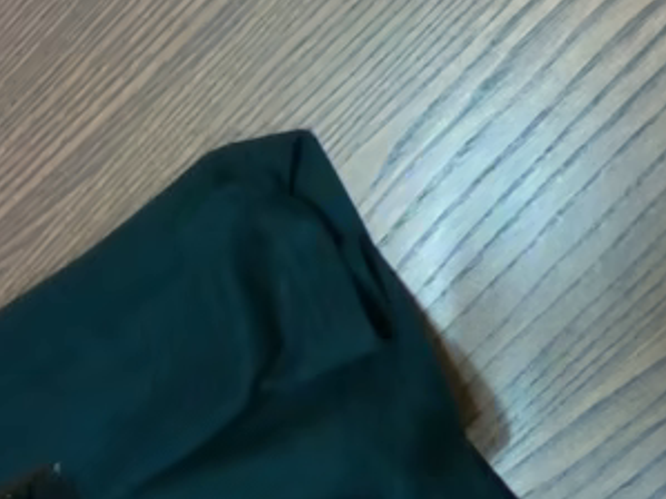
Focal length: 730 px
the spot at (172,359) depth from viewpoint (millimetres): 307
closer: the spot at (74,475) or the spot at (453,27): spot at (453,27)
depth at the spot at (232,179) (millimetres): 295
